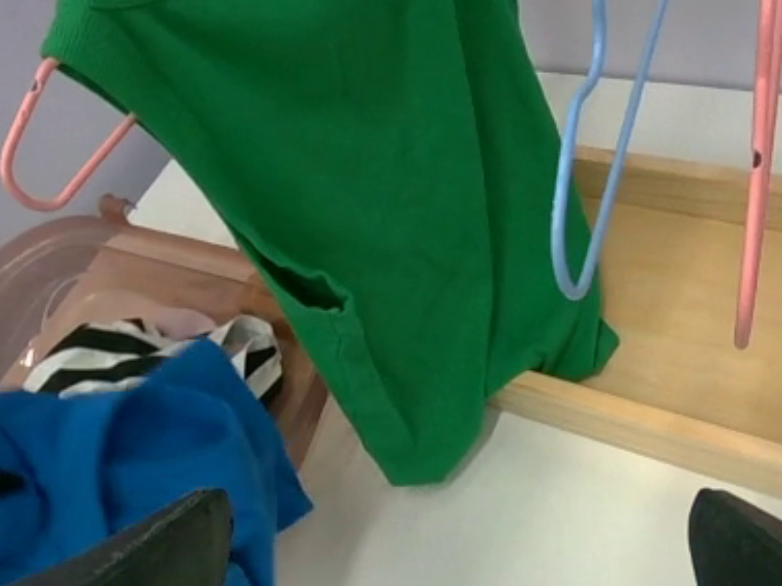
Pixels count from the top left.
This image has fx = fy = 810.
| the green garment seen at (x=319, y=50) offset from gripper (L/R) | Left by 7.4 centimeters. |
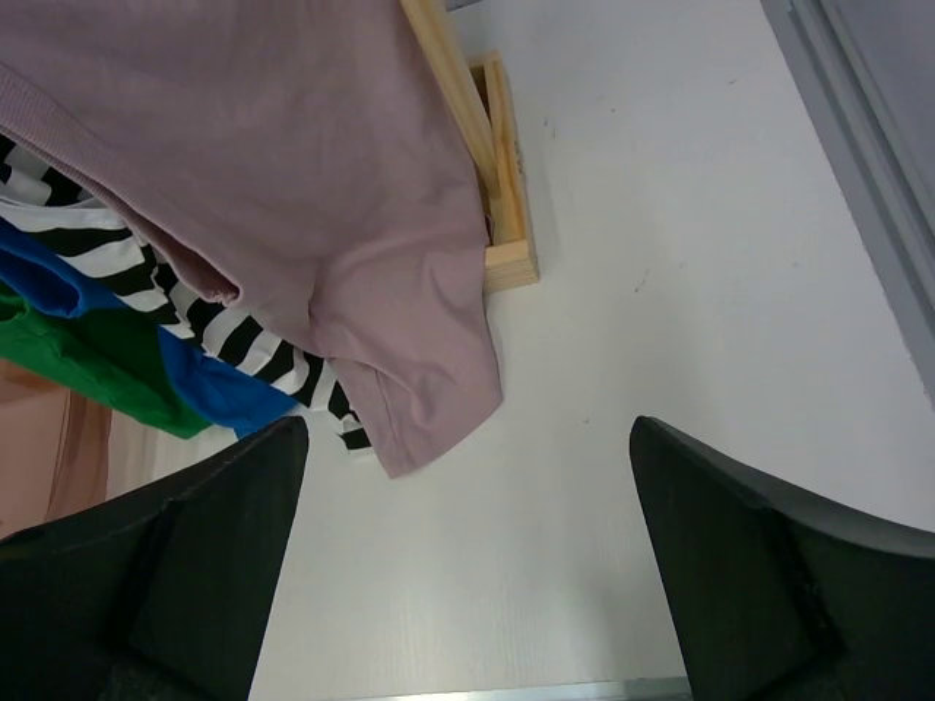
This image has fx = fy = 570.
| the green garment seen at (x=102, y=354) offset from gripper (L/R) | Left by 28.9 centimeters. |
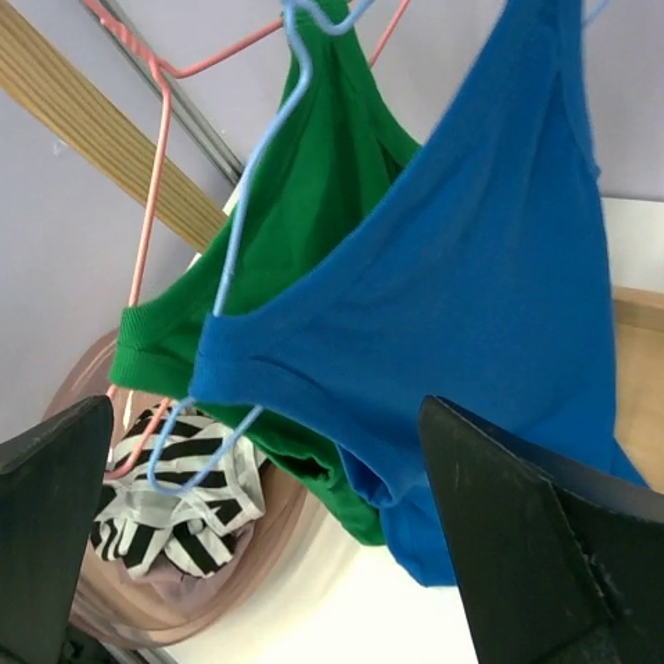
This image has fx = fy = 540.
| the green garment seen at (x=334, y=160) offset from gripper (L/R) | Right by 4.5 centimeters. |
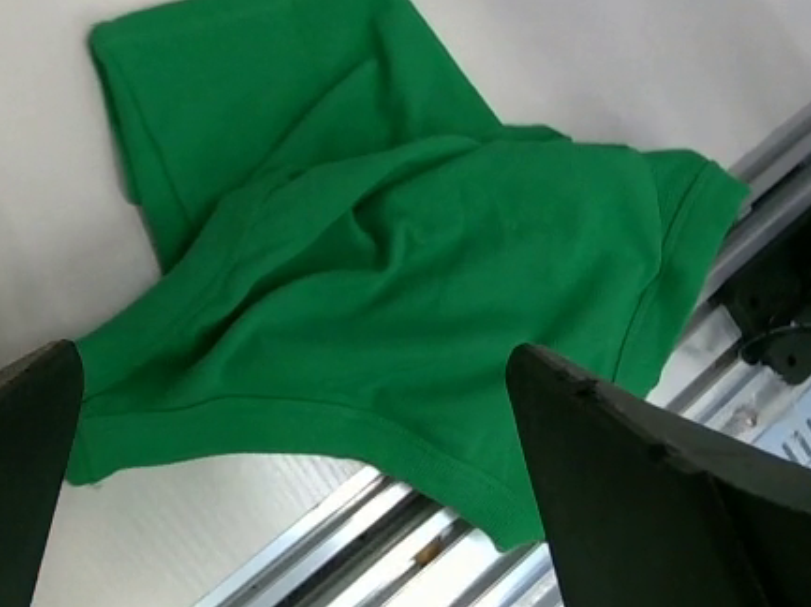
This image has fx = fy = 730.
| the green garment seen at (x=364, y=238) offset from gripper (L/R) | Right by 2.5 centimeters. |
